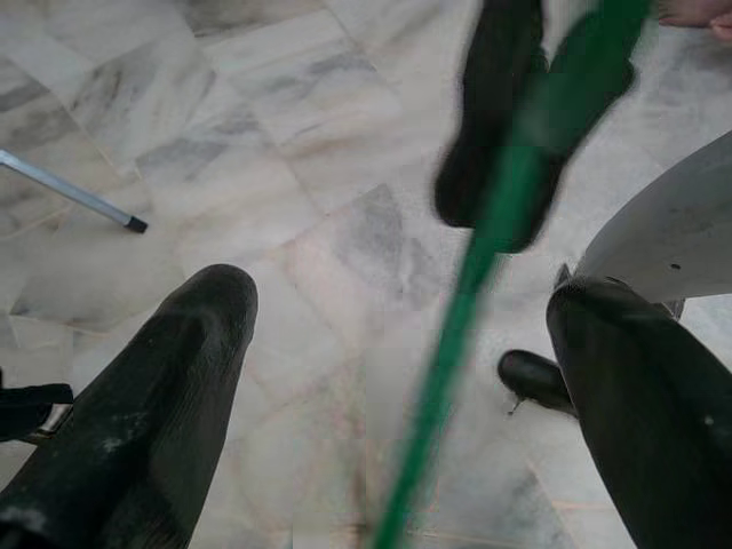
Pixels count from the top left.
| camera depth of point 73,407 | 6 cm |
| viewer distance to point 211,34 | 106 cm |
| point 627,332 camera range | 7 cm |
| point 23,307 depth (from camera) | 85 cm |
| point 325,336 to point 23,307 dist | 58 cm |
